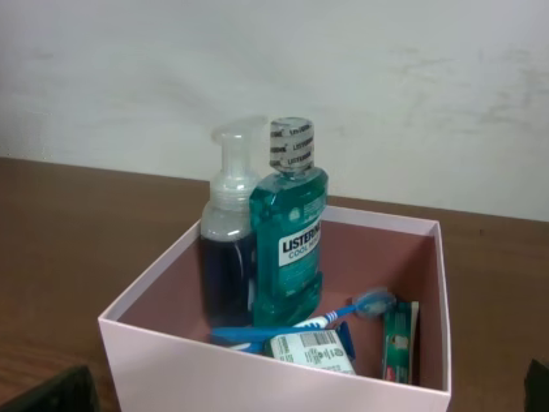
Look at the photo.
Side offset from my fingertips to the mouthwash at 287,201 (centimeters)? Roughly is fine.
1 cm left to line up with the mouthwash at 287,201.
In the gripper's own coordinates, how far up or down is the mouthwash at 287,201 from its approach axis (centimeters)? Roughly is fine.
The up/down offset of the mouthwash at 287,201 from the tool axis, in the gripper's own frame, is 3 cm down.
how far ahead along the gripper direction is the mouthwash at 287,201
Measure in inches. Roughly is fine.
8 in forward.
